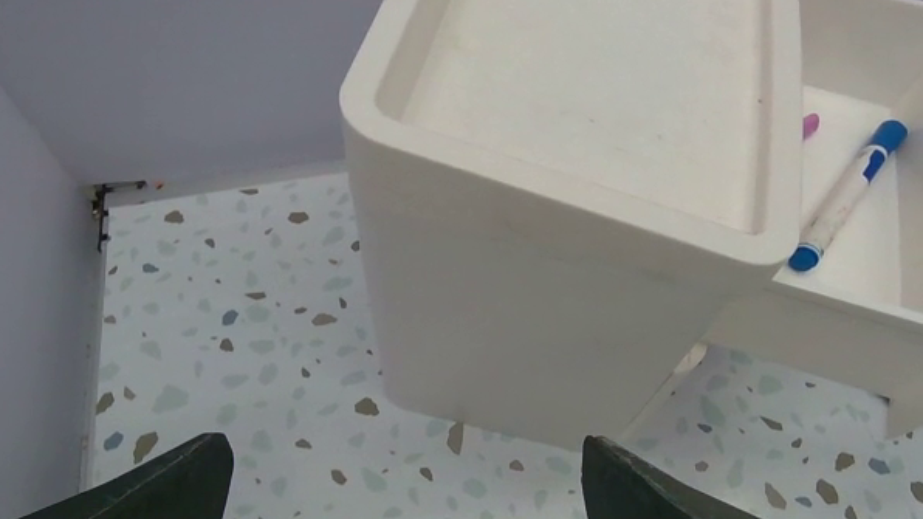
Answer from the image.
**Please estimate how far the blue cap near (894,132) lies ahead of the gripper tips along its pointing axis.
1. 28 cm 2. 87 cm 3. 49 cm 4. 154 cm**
1.

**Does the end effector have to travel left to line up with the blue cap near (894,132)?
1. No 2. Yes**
1.

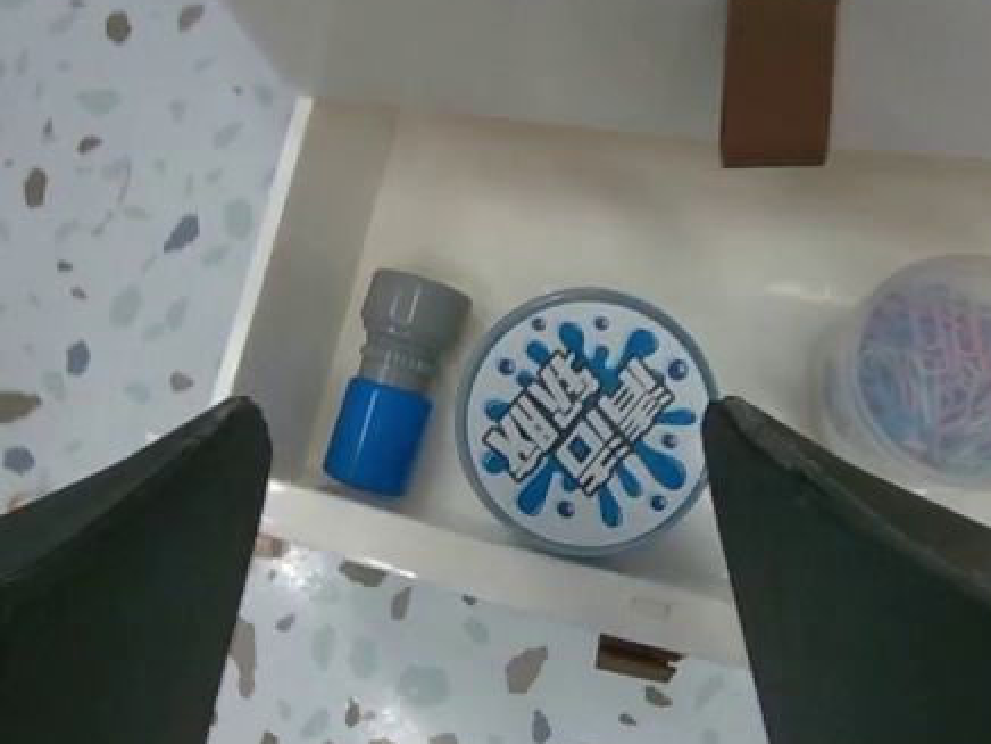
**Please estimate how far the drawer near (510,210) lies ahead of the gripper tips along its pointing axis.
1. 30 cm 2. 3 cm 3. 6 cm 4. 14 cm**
4.

